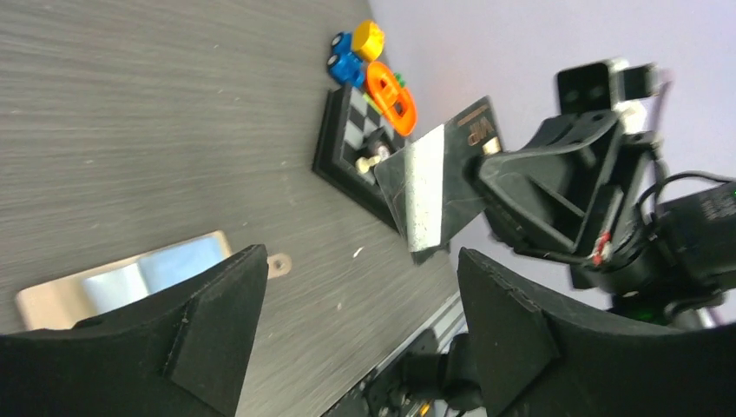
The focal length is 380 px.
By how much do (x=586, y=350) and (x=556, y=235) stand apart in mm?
160

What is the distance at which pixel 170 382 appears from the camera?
77 millimetres

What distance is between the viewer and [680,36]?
0.54 m

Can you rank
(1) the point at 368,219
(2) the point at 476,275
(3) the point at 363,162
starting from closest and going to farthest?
1. (2) the point at 476,275
2. (3) the point at 363,162
3. (1) the point at 368,219

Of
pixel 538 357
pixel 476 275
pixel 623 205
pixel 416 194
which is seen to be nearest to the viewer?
pixel 538 357

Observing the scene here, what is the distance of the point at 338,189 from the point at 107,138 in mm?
291

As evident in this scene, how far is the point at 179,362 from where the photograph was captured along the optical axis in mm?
81

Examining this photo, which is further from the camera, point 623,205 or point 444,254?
point 444,254

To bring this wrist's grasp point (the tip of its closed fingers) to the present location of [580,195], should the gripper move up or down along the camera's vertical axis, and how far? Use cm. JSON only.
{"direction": "up", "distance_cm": 2.7}

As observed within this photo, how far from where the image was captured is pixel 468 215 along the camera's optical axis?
19.5cm

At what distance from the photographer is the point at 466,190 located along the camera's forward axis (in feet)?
0.64

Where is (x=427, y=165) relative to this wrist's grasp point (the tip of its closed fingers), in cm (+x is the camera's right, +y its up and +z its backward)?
(3.2, 3.9, -3.0)

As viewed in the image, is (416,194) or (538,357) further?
(416,194)

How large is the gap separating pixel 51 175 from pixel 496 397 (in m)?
0.33

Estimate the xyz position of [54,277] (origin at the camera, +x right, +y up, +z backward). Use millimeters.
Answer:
(-223, -48, -263)

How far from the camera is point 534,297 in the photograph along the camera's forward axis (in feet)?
0.30

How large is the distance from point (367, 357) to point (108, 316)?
45.6cm

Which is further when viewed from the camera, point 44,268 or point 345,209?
point 345,209

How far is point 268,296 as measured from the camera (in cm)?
40.1

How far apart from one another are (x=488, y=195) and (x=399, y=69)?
2.152 feet

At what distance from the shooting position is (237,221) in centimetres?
39.5

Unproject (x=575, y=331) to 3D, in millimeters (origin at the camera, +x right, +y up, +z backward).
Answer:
(38, -22, -68)

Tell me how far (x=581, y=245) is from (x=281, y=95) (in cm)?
40.8

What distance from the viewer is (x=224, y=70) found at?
17.01 inches

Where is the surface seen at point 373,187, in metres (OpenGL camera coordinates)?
(0.008, 0.032, -0.548)

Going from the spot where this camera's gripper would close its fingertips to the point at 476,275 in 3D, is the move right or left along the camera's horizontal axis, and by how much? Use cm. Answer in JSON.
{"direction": "right", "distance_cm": 4.0}

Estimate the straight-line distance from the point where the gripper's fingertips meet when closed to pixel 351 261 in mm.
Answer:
380
